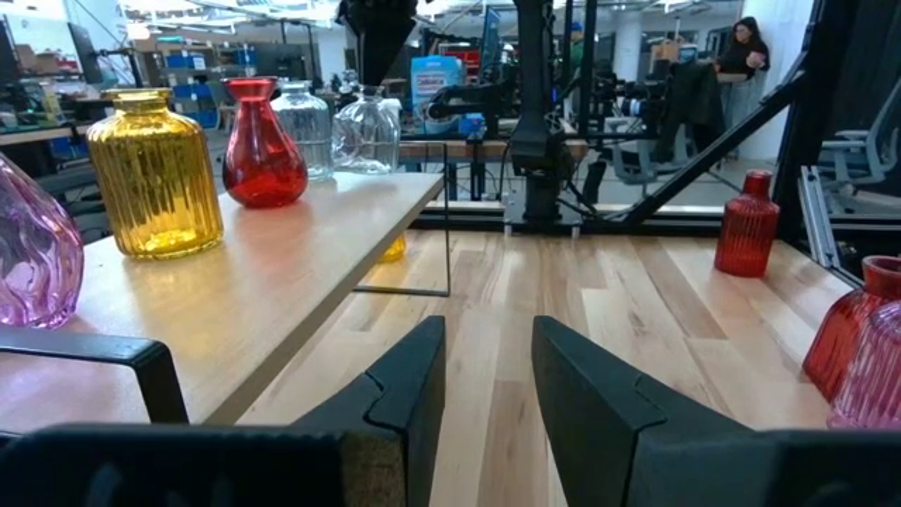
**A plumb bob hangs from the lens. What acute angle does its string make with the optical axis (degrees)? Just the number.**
68

